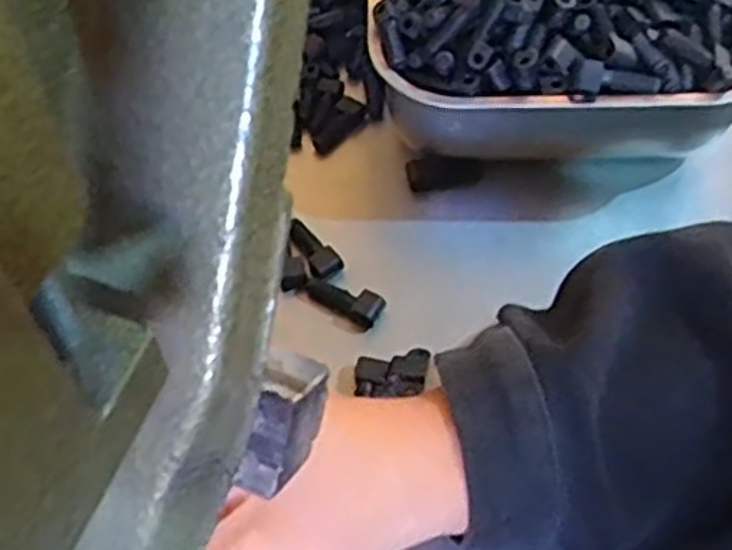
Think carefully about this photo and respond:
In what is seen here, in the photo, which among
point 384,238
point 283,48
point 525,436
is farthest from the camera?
point 384,238

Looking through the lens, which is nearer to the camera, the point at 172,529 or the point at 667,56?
the point at 172,529

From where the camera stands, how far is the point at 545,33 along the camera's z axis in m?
0.382

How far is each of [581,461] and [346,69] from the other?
264 mm

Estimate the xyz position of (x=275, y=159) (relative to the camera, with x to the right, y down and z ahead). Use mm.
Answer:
(-14, -17, 125)

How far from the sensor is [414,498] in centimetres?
26.1

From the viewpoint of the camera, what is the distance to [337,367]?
0.368 metres

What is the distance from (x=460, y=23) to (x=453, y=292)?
11.9cm

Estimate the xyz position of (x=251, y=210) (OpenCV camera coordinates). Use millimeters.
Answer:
(-17, -9, 123)

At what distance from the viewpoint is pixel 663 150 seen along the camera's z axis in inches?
16.15

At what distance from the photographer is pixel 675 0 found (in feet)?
1.274

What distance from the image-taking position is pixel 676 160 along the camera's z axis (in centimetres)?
42.0

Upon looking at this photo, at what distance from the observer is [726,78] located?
14.48 inches

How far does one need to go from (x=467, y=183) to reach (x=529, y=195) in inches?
1.18

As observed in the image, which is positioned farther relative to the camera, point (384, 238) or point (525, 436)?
point (384, 238)

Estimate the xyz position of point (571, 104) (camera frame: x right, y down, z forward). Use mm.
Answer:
(86, -73, 370)

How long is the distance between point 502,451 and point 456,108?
160mm

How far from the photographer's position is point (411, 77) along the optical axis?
376 millimetres

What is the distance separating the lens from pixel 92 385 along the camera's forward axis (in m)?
0.100

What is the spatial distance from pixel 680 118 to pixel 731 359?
130 millimetres

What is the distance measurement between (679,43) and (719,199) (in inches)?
3.38

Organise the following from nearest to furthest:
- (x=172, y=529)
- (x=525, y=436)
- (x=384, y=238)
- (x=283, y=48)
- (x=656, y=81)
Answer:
(x=283, y=48) < (x=172, y=529) < (x=525, y=436) < (x=656, y=81) < (x=384, y=238)

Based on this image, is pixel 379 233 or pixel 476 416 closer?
pixel 476 416
